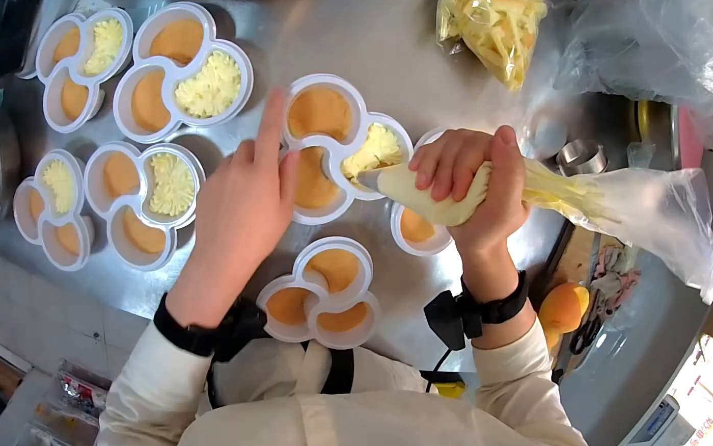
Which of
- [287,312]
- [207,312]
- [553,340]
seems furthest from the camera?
[553,340]

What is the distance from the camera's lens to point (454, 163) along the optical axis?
7.90 inches

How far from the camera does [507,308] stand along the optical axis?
250 mm

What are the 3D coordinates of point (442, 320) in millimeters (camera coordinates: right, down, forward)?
(74, 83, 252)

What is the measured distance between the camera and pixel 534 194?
0.581ft

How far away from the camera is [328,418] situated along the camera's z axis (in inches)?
7.92

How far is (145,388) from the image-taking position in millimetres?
195

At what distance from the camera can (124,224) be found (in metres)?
0.286

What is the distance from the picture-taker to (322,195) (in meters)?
0.327

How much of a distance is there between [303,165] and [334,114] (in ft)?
0.202

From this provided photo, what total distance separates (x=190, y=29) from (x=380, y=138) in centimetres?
23.4

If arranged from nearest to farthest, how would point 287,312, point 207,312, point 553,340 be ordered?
point 207,312 < point 287,312 < point 553,340

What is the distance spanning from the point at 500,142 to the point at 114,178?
374mm

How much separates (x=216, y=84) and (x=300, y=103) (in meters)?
0.087

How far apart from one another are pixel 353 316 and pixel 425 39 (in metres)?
0.368

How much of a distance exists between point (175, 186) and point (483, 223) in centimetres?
28.2

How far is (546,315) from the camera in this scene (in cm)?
43.3

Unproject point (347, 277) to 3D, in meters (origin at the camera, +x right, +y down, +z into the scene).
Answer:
(-0.010, 0.063, 0.363)

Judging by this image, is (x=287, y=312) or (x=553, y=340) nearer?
(x=287, y=312)

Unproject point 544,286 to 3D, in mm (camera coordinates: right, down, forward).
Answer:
(325, 104, 460)

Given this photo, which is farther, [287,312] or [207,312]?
[287,312]

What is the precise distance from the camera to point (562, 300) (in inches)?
16.36
